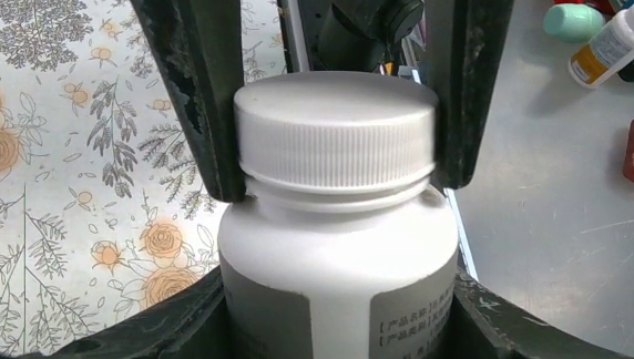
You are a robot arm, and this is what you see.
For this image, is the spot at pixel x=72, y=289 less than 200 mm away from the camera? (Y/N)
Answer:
N.
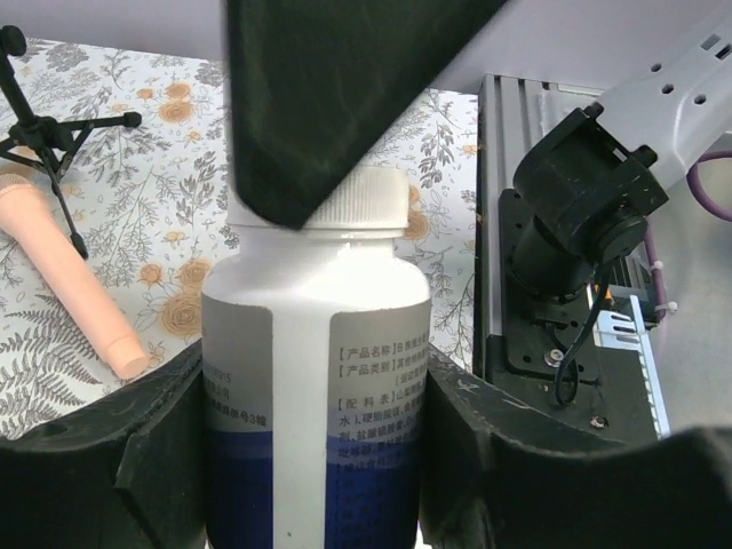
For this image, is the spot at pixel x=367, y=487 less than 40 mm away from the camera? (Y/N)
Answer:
N.
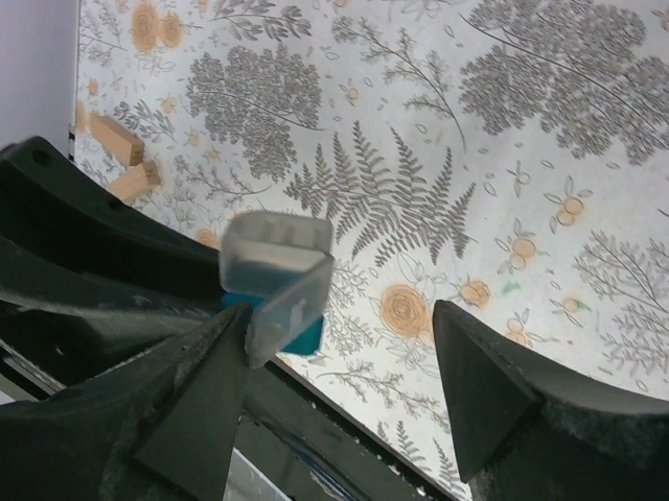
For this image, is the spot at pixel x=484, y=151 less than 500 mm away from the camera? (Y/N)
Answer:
Y.
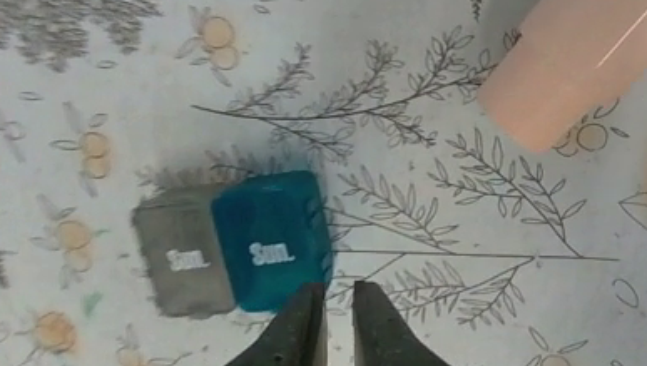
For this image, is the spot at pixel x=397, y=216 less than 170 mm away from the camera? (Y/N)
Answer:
N.
